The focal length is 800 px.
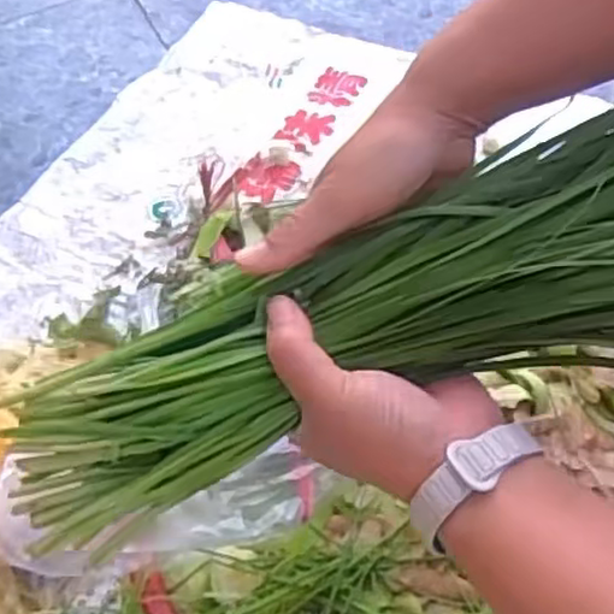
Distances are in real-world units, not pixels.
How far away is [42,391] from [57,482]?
4.1 cm

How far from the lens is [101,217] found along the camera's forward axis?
0.982m

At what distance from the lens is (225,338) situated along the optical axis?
379 mm

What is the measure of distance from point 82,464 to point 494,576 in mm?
185

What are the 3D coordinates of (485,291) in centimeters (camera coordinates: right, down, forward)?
(8.1, -0.7, 36.0)

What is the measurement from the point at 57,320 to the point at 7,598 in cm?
27.9

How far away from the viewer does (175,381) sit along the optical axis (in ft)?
1.232

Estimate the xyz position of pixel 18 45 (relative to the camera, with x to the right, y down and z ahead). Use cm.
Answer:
(-42.2, -38.8, 118.2)

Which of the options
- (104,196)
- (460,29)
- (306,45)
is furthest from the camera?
(306,45)

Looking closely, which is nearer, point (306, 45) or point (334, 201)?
point (334, 201)

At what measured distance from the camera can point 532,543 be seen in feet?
1.039

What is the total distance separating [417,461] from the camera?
34.7 cm

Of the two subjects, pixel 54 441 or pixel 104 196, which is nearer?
pixel 54 441

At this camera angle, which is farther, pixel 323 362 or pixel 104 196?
pixel 104 196

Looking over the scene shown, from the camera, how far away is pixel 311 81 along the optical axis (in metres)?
1.078

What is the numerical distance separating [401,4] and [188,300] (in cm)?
61.1

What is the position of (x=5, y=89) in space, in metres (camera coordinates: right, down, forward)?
(-0.420, -0.308, 1.136)

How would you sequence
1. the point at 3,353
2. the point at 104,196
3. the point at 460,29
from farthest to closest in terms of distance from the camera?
the point at 104,196
the point at 3,353
the point at 460,29

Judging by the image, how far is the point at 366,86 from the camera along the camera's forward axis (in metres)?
1.068

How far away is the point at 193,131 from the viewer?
104.1cm

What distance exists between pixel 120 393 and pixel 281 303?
8.1 centimetres

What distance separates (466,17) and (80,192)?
743 millimetres

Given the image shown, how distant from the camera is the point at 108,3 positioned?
123.1 centimetres
